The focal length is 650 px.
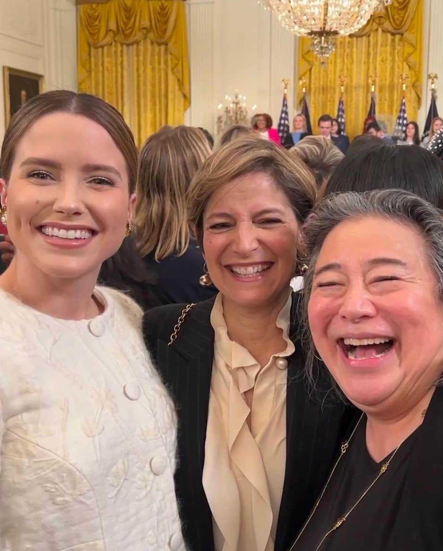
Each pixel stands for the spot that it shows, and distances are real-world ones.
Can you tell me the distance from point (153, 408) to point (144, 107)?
11382mm

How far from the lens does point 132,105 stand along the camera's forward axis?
489 inches

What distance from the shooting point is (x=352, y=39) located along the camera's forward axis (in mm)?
11496

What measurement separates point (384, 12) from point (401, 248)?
36.2 ft

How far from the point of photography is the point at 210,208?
72.5 inches

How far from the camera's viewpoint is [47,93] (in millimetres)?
1473

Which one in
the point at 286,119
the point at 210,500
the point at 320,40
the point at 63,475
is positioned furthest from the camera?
the point at 286,119

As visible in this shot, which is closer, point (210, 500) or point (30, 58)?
point (210, 500)

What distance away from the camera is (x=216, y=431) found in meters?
1.73

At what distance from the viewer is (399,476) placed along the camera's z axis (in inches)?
48.7

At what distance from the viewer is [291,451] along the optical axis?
5.42 feet

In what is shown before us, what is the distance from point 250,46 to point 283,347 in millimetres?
10861

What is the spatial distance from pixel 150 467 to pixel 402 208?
2.62 feet

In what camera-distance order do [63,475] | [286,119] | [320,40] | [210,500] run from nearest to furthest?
1. [63,475]
2. [210,500]
3. [320,40]
4. [286,119]

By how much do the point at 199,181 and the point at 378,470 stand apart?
930 mm

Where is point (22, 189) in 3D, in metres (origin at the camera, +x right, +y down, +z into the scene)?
(-0.42, -0.18, 1.38)

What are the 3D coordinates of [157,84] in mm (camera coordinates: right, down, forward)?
(-1192, -3563, 12235)

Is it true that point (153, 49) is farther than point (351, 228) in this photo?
Yes

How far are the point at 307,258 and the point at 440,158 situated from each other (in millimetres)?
1137

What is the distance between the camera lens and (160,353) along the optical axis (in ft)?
5.85

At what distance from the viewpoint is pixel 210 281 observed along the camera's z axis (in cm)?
215

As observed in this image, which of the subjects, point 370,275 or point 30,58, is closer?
point 370,275

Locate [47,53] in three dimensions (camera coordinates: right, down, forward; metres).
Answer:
(-3.26, -4.15, 12.26)
